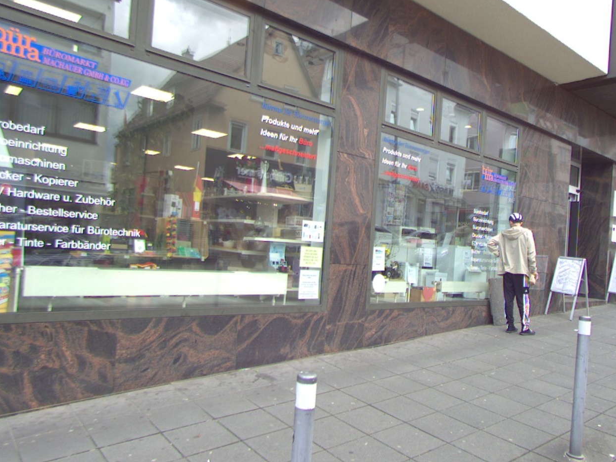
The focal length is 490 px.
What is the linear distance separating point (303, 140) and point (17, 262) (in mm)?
2772

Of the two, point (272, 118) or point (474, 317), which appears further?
point (474, 317)

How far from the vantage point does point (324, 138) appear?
567cm

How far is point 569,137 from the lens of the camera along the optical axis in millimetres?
8761

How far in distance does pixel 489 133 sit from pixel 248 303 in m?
5.73

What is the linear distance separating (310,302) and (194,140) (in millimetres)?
7351

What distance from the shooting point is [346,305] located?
554cm

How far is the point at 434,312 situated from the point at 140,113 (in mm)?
4650

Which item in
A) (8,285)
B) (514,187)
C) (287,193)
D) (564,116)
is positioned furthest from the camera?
(564,116)

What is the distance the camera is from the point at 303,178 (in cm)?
617

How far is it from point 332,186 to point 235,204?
6.36 feet

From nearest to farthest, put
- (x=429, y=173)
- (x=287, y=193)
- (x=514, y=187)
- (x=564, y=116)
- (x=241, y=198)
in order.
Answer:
(x=287, y=193) → (x=241, y=198) → (x=514, y=187) → (x=564, y=116) → (x=429, y=173)

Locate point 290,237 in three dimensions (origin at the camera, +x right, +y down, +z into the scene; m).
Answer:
(-0.20, 0.08, 5.78)

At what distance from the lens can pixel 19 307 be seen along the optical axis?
384 cm

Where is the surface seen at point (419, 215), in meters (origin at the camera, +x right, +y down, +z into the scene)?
(2.59, -0.34, 11.28)

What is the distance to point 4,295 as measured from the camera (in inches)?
147

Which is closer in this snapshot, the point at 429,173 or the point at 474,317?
the point at 474,317

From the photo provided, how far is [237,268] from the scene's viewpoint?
5.88 metres

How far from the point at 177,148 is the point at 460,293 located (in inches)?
319

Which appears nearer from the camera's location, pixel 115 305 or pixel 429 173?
pixel 115 305

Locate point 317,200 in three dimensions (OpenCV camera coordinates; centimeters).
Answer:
(12, -33, 566)

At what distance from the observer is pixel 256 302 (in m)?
5.33

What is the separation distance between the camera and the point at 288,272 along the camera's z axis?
5.23 metres
